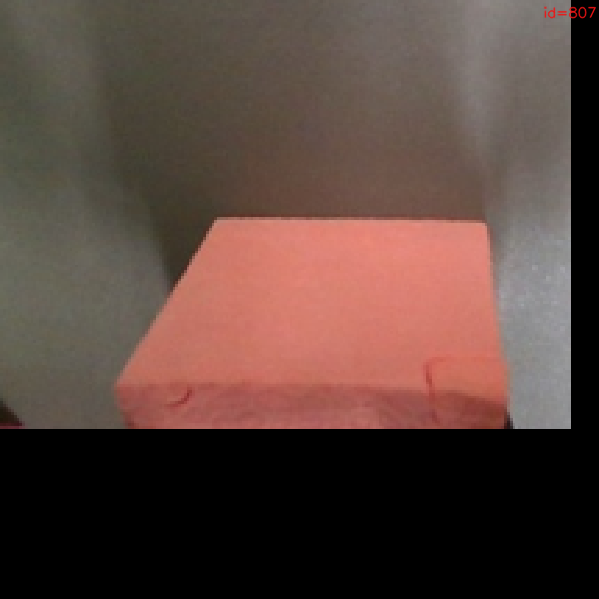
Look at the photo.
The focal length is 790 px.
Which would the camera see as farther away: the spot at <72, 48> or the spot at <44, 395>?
spot at <44, 395>

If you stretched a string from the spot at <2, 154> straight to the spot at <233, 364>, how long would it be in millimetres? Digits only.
85

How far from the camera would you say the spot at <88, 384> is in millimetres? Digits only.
205

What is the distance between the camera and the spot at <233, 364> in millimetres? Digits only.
128

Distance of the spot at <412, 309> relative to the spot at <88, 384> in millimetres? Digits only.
99

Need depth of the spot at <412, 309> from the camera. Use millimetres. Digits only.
139

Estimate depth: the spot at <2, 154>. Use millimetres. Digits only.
183

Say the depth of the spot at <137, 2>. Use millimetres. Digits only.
163

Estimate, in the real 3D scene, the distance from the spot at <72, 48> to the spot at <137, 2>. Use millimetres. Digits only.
18

